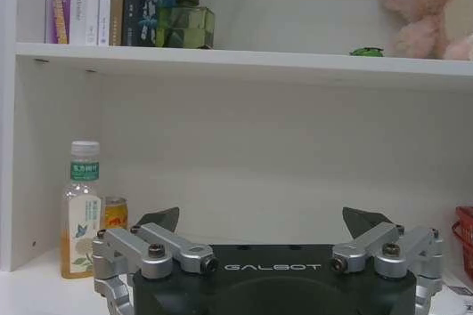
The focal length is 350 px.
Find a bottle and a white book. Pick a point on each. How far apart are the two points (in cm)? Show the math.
Bottle: at (80, 217), depth ≈ 51.5 cm
White book: at (77, 35), depth ≈ 55.7 cm
Difference in the image plane ≈ 28.2 cm
Depth difference = 55.7 − 51.5 = 4.2 cm
Distance = √(difference in the image plane² + depth difference²) = √(28.2² + 4.2²) = 28.5 cm
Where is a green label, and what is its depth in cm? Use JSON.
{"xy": [80, 171], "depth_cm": 52.2}
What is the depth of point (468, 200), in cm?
66.1
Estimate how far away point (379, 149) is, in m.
0.677
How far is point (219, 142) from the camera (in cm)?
71.8
